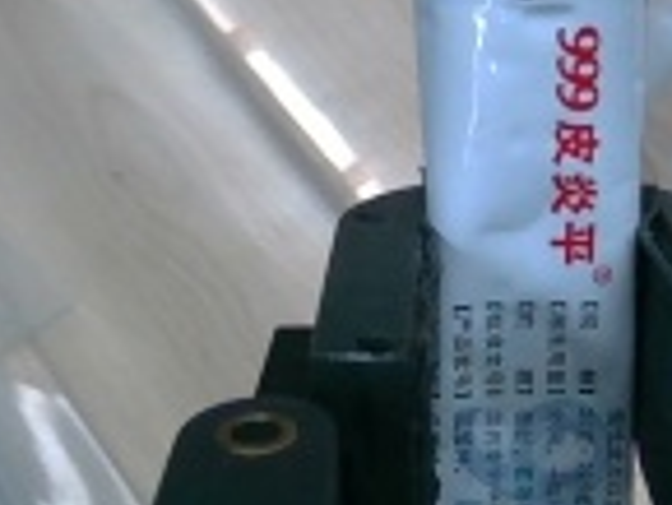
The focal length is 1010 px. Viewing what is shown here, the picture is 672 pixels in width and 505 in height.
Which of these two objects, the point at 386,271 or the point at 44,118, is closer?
the point at 386,271

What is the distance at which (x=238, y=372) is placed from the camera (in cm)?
28.5

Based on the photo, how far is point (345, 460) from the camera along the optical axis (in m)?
0.078

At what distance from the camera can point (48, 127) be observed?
1.024 feet

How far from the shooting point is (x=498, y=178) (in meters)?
0.091

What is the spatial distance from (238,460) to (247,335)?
0.719 feet

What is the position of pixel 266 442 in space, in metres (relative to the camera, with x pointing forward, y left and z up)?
(0.074, 0.005, -0.014)

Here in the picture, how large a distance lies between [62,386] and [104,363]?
12mm

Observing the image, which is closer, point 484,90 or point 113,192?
point 484,90

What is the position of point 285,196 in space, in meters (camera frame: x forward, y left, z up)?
(0.300, 0.014, 0.017)

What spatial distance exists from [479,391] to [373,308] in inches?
0.72

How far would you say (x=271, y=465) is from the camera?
0.226 feet

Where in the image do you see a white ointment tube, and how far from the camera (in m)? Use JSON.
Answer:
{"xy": [516, 229], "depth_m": 0.092}

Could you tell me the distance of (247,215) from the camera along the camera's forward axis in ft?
0.981

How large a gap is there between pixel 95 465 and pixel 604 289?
0.706ft

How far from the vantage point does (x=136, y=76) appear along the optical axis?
1.035ft

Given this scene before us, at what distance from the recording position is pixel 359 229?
9.7cm
